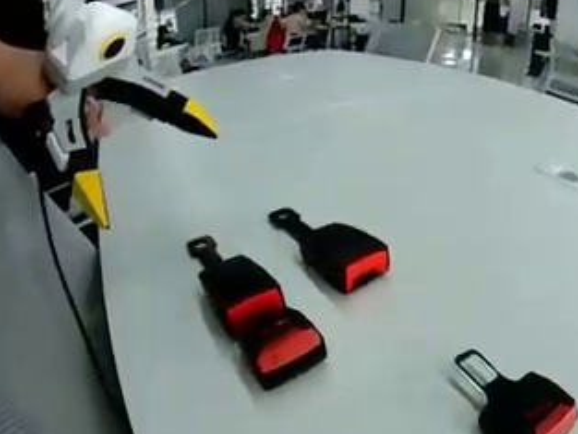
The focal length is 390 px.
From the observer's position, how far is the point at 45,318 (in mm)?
266

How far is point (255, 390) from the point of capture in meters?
0.244

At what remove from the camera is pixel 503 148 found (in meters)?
0.600

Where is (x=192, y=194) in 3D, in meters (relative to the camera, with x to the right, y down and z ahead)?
(-0.132, -0.034, 0.531)

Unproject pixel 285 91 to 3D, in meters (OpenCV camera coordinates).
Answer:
(-0.022, -0.340, 1.029)

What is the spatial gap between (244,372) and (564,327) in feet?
0.839

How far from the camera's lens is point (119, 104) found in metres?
0.340

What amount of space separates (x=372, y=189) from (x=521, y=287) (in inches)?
9.00

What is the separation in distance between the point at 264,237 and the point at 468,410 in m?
0.266

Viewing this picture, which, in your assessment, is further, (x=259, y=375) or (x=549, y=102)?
(x=549, y=102)

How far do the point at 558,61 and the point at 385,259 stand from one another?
454.5 centimetres

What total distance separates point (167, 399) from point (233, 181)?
13.59 inches

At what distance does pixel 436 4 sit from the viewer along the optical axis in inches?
224.32

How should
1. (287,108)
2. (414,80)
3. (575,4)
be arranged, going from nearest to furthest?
(287,108) < (414,80) < (575,4)

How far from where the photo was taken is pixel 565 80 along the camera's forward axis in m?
3.361

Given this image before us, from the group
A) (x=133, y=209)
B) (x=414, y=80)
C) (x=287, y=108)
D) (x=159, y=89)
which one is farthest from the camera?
(x=414, y=80)

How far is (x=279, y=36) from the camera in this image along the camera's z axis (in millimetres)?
4322

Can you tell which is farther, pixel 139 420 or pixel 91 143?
pixel 91 143

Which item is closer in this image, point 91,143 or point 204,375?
point 204,375

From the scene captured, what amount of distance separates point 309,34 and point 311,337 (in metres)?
4.706

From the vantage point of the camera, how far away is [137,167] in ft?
2.219

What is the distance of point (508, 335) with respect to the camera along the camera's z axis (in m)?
0.255

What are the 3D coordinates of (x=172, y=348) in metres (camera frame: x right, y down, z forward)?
(-0.095, 0.097, 0.287)
